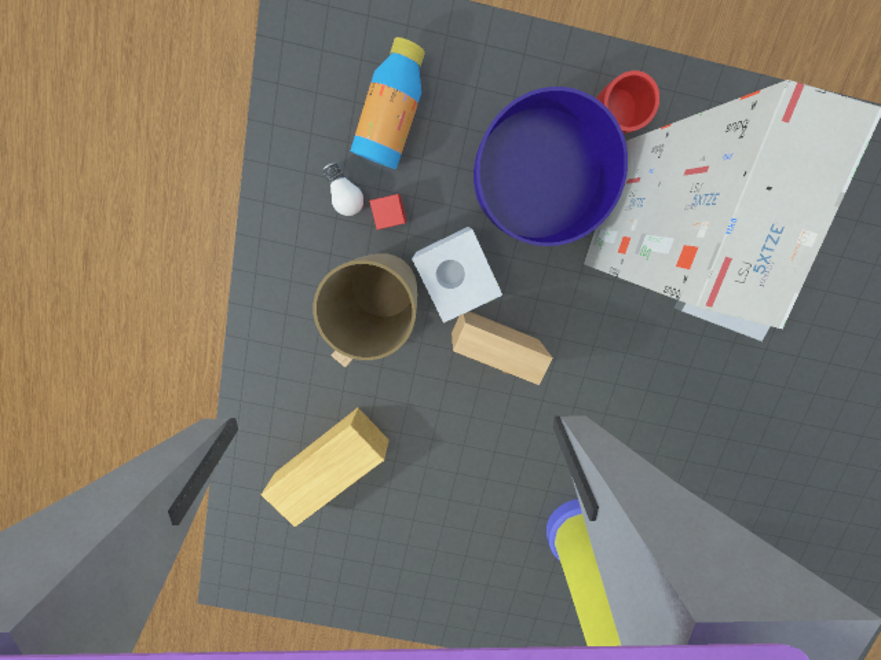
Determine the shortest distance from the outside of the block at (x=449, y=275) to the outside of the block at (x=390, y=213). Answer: Approximately 32 mm
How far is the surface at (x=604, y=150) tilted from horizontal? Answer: Approximately 87 degrees
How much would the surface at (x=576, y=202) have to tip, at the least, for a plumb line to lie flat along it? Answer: Approximately 90 degrees
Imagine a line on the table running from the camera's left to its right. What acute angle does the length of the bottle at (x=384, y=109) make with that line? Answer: Approximately 69 degrees
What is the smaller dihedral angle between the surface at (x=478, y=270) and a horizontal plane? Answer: Approximately 0 degrees
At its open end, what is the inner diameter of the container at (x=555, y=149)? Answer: Approximately 131 mm
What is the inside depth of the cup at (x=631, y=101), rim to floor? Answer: Approximately 41 mm
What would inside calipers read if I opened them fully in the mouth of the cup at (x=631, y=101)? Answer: Approximately 44 mm
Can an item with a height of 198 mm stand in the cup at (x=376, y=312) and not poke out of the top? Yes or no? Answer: No
